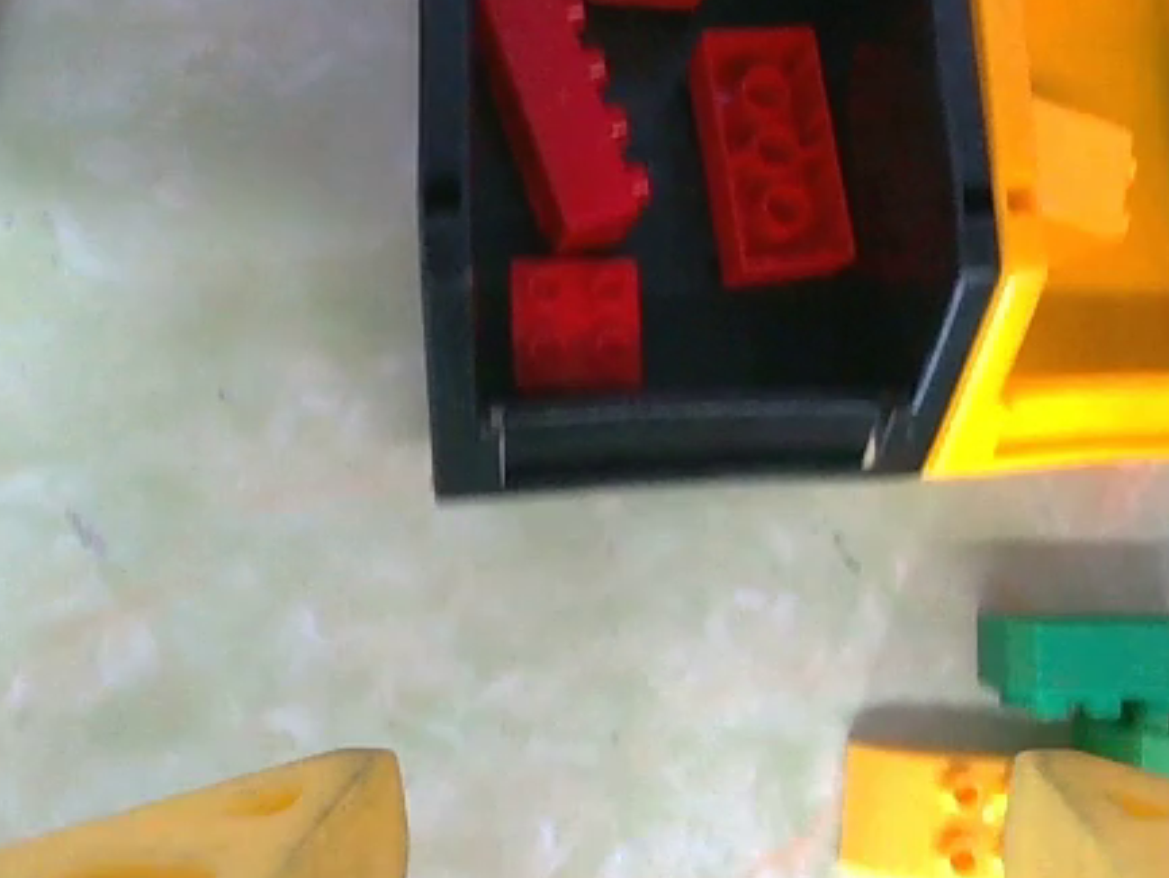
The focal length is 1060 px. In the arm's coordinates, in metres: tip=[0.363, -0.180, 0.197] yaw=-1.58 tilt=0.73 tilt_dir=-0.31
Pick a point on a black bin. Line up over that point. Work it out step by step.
Black bin: pixel (446, 244)
Going straight down, the gripper lands at: (523, 643)
Gap right in the image ≈ -0.025 m
Gap up in the image ≈ 0.077 m
Image right, in the arm's axes = (cos(yaw), sin(yaw)) = (cos(-1.58), sin(-1.58)) = (-0.009, -1.000)
Image up, in the arm's axes = (-sin(yaw), cos(yaw)) = (1.000, -0.009)
Move = gap right × image right + gap up × image up = -0.025 × (-0.009, -1.000) + 0.077 × (1.000, -0.009) = (0.077, 0.024) m
Target = tip + move = (0.363, -0.180) + (0.077, 0.024) = (0.440, -0.156) m
Length of the move = √(0.077² + 0.024²) = 0.081 m
Lined up to begin with (within 0.02 m)? 0.081 ≥ 0.02, so no
